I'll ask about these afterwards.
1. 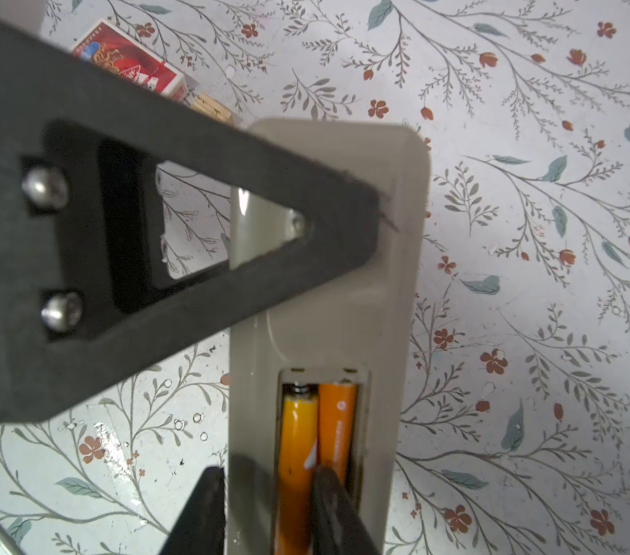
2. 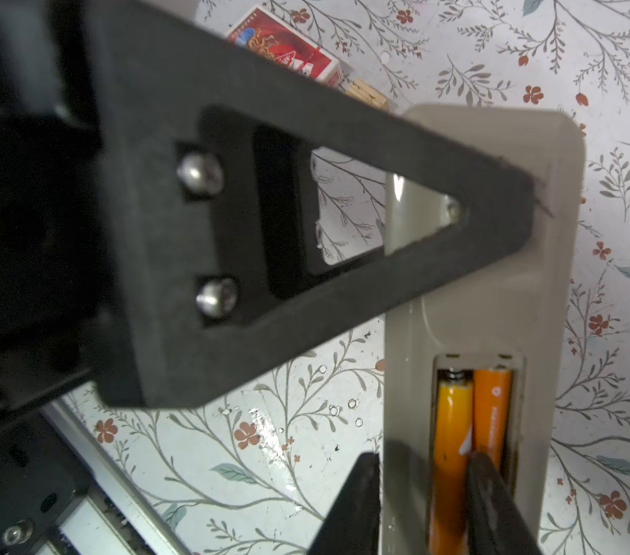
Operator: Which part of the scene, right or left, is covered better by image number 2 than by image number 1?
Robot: Left
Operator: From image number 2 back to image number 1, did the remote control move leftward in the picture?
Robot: Yes
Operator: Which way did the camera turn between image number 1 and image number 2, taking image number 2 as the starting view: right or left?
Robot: Right
